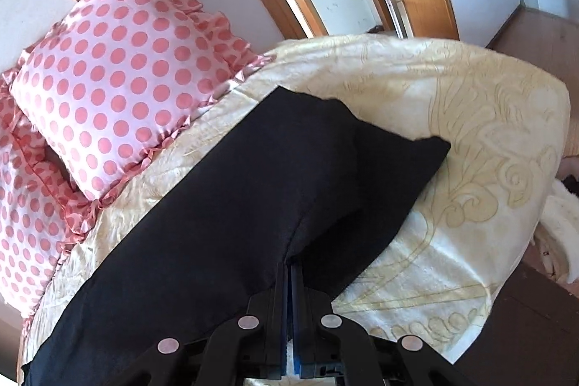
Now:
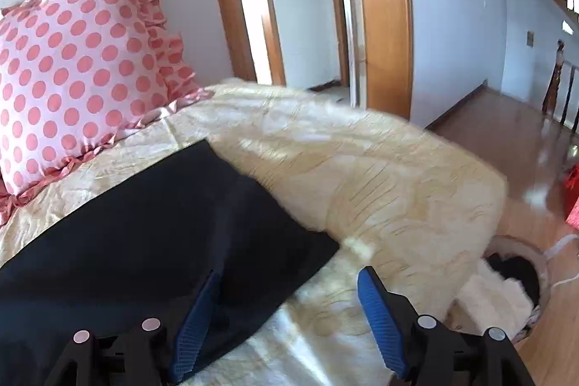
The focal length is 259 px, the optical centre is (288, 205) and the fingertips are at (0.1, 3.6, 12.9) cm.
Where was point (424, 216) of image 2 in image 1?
[509, 119]
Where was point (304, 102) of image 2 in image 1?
[369, 43]
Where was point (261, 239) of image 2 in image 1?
[379, 154]
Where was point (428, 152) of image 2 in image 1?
[496, 66]
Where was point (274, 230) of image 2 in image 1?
[386, 148]
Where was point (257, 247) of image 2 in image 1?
[378, 161]
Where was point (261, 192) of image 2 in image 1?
[361, 122]
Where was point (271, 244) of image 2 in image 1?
[389, 157]
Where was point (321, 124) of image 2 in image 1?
[393, 58]
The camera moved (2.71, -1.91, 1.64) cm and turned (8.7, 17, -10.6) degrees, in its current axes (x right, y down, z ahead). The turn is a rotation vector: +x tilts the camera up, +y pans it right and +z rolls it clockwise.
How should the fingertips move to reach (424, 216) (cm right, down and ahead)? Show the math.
Same point in image 1: (509, 119)
Lens distortion: too large to triangulate
Depth ≈ 14.5 cm
Right of the camera ≈ 8.4 cm
Down from the camera ≈ 0.7 cm
Offset = (right, down, depth) - fingertips = (8.4, 0.7, 14.5) - (0.1, 3.6, 12.9) = (8.3, -2.9, 1.6) cm
Between the fingers? no
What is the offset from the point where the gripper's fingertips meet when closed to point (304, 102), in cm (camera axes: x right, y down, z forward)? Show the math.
Same point in image 1: (369, 43)
Lens distortion: too large to triangulate
Depth ≈ 29.3 cm
Right of the camera ≈ 1.9 cm
Down from the camera ≈ -12.4 cm
Offset = (right, down, depth) - fingertips = (1.9, -12.4, 29.3) - (0.1, 3.6, 12.9) = (1.8, -16.0, 16.4) cm
Between the fingers? no
